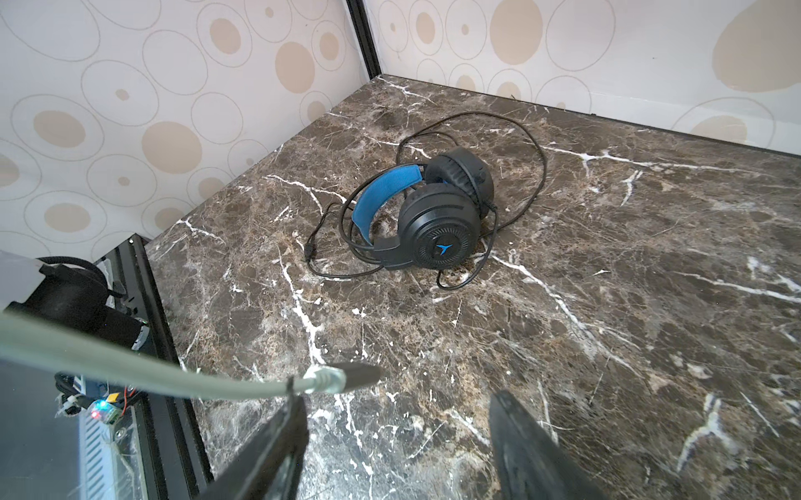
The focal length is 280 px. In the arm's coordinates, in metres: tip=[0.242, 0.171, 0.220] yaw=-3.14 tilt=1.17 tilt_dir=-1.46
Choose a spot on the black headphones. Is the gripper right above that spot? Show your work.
Black headphones: at (433, 221)
Spot straight below the gripper: (454, 461)
Error right in the image ≈ 0.011 m (measured parallel to the ground, though from here the point appears left of the landing spot)
Error up in the image ≈ 0.192 m
Image right, in the arm's axes = (cos(yaw), sin(yaw)) = (cos(-3.14), sin(-3.14)) = (-1.000, -0.002)
Image up, in the arm's axes = (-sin(yaw), cos(yaw)) = (0.002, -1.000)
Move = error right * image right + error up * image up = 0.011 * (-1.000, -0.002) + 0.192 * (0.002, -1.000) = (-0.011, -0.192) m
New position = tip + move = (0.242, 0.171) + (-0.011, -0.192) = (0.231, -0.021) m
Length of the move = sqrt((-0.011)^2 + (-0.192)^2) = 0.192 m
Lined up (within 0.02 m)? 0.192 >= 0.02, so no
